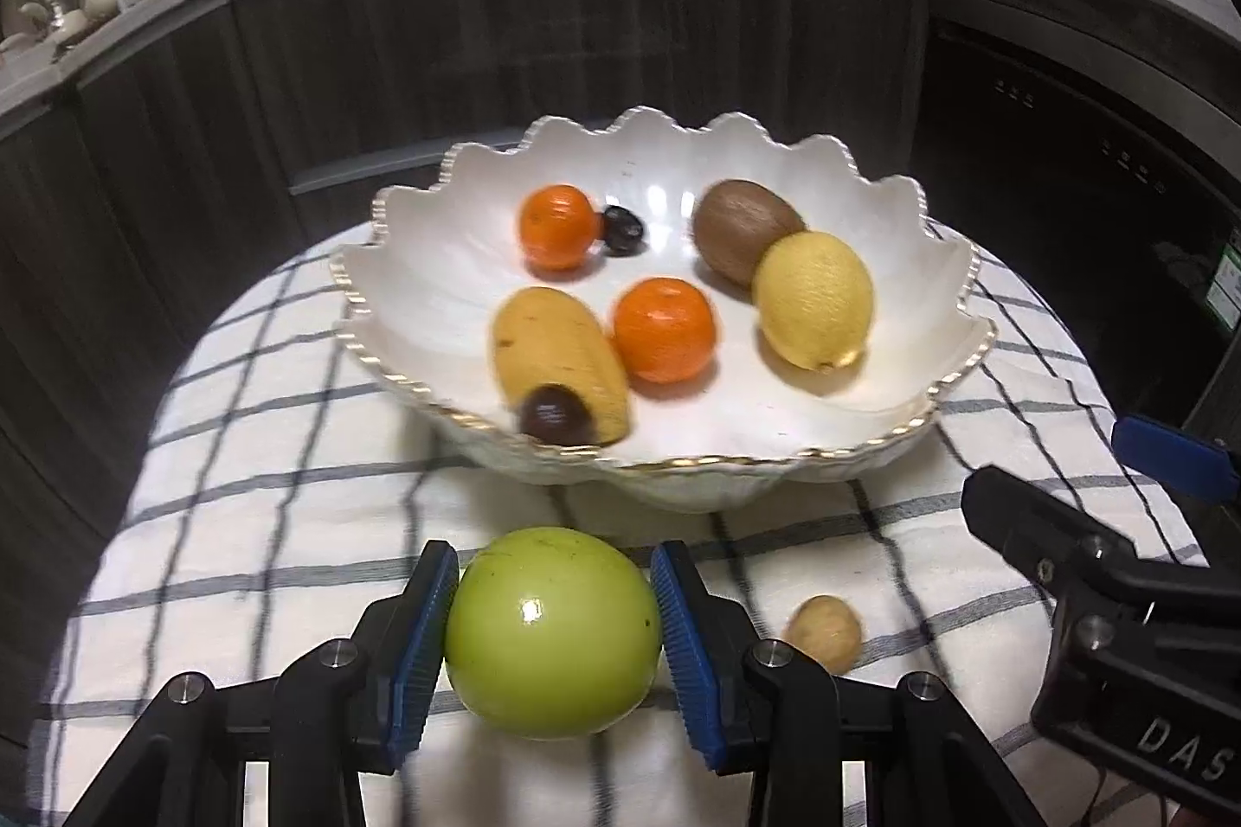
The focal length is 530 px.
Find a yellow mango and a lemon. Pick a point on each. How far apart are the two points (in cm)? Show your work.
Yellow mango: at (556, 359), depth ≈ 19.1 cm
Lemon: at (816, 300), depth ≈ 18.7 cm
Difference in the image plane ≈ 10.5 cm
Depth difference = 19.1 - 18.7 = 0.4 cm
Straight-line distance = √(difference in the image plane² + depth difference²) = √(10.5² + 0.4²) = 10.5 cm
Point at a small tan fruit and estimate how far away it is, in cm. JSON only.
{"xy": [825, 633], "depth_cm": 13.1}
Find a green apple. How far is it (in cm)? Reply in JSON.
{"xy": [552, 631], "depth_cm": 9.3}
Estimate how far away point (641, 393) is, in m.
0.22
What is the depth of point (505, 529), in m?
0.19
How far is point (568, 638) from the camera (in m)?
0.09
